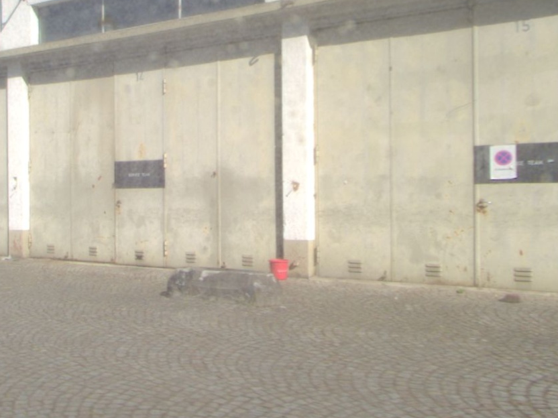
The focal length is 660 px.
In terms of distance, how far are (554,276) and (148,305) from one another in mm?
4946

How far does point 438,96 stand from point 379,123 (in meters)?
0.85

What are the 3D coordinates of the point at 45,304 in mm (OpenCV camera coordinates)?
(-2884, 1144, 7868)

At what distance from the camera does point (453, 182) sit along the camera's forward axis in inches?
357

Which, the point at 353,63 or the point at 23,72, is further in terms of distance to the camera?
the point at 23,72

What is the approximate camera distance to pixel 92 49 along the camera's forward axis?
1151cm

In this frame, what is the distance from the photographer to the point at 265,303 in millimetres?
7580

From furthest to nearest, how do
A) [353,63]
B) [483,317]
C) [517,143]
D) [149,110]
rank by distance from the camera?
[149,110] → [353,63] → [517,143] → [483,317]

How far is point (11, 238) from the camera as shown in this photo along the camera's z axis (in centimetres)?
1256

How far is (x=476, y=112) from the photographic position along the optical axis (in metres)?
8.93

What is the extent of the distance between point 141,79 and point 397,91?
4484 mm

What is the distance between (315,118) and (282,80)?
81 centimetres

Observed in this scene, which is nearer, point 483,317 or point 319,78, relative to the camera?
point 483,317

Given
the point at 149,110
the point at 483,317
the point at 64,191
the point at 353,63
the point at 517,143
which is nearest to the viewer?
the point at 483,317

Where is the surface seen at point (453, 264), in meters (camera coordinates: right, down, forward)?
(2.23, 0.69, 9.08)

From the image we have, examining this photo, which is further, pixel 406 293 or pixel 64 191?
pixel 64 191

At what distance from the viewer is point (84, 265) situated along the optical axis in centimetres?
1168

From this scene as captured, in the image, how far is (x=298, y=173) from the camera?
32.4 feet

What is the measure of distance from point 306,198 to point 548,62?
138 inches

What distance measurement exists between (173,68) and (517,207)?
5.66 meters

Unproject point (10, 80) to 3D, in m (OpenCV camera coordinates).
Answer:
(-5.35, -2.46, 12.48)

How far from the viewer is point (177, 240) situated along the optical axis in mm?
10990

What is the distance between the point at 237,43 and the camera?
1040 cm
